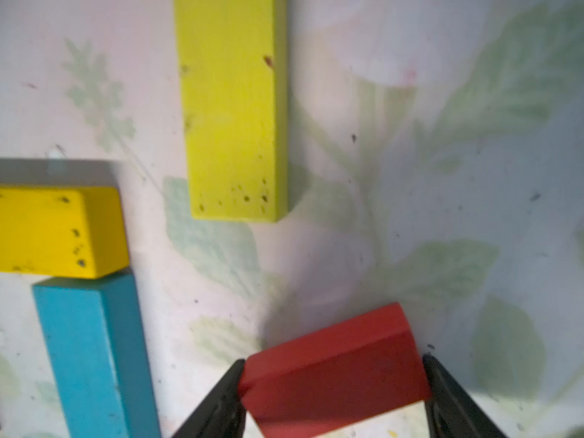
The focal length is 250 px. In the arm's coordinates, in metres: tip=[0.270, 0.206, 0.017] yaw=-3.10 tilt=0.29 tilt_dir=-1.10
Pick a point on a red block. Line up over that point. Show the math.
Red block: pixel (335, 379)
Going straight down, the gripper lands at: (327, 364)
Gap right in the image ≈ 0.004 m
Gap up in the image ≈ 0.006 m (measured in the arm's xy plane; from this camera angle, the point appears below the landing spot)
Image right, in the arm's axes = (cos(yaw), sin(yaw)) = (cos(-3.10), sin(-3.10)) = (-0.999, -0.042)
Image up, in the arm's axes = (-sin(yaw), cos(yaw)) = (0.042, -0.999)
Move = gap right * image right + gap up * image up = 0.004 * (-0.999, -0.042) + 0.006 * (0.042, -0.999) = (-0.004, -0.006) m
New position = tip + move = (0.270, 0.206) + (-0.004, -0.006) = (0.266, 0.200) m
Distance to move = sqrt((-0.004)^2 + (-0.006)^2) = 0.007 m
Lined up already (within 0.02 m)? 0.007 < 0.02, so yes
